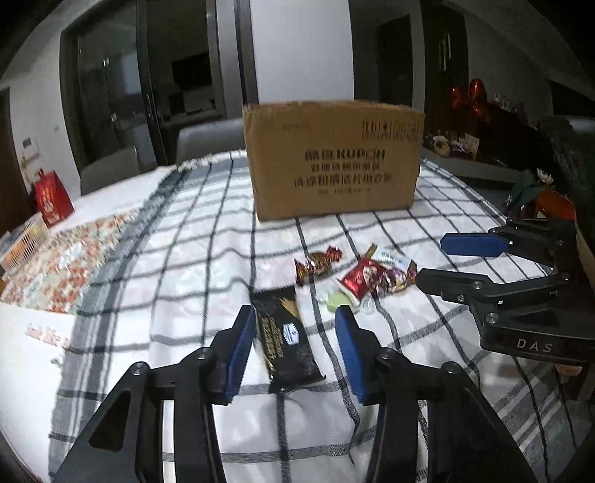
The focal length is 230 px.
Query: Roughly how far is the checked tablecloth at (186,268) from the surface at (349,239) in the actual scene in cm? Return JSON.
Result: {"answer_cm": 19.7}
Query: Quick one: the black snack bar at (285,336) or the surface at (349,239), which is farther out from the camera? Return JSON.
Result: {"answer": "surface at (349,239)"}
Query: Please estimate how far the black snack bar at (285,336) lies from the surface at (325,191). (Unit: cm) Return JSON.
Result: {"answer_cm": 19.1}
